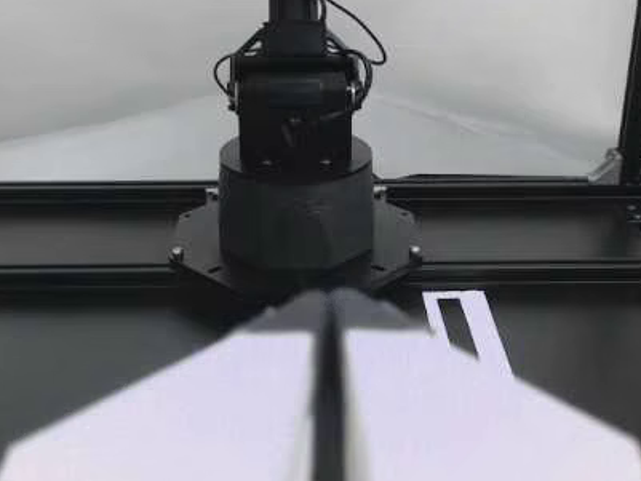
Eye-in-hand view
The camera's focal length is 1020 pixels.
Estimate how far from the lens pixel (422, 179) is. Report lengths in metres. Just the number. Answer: 0.950
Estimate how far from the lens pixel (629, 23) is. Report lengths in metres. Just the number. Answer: 0.945
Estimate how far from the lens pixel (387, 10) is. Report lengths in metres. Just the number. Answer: 0.938
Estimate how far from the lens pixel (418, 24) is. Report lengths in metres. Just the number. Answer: 0.945
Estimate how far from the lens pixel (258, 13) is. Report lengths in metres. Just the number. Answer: 0.943
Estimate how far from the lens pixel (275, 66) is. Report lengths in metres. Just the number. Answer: 0.619
